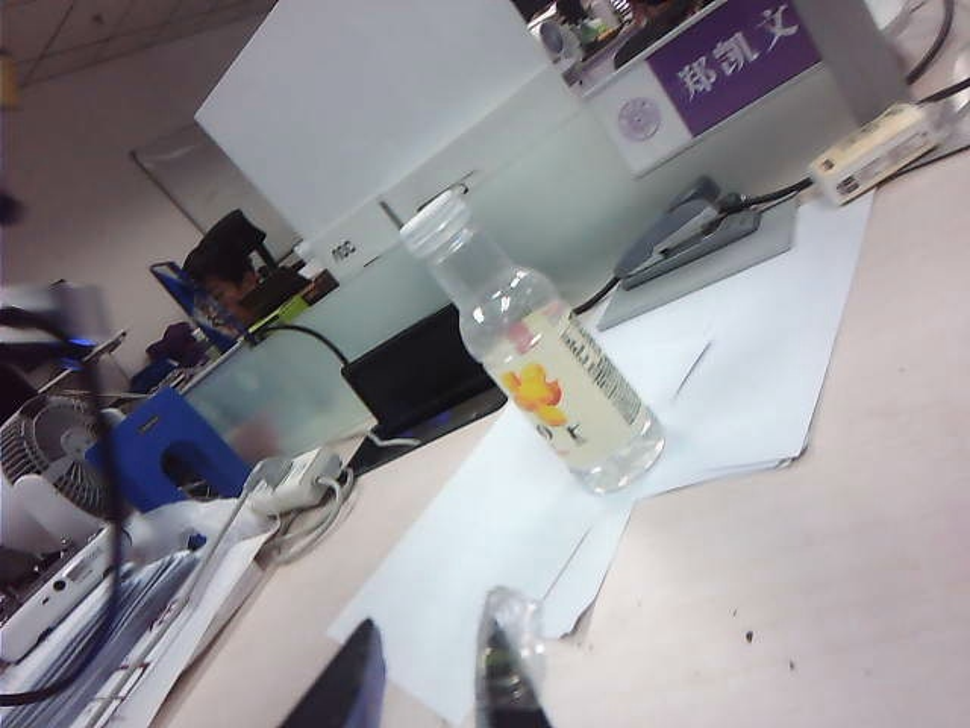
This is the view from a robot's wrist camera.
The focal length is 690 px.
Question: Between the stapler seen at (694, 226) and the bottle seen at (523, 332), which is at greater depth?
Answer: the stapler

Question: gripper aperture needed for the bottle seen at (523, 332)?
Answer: 6.0 cm

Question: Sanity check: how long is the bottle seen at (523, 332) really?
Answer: 20.2 cm

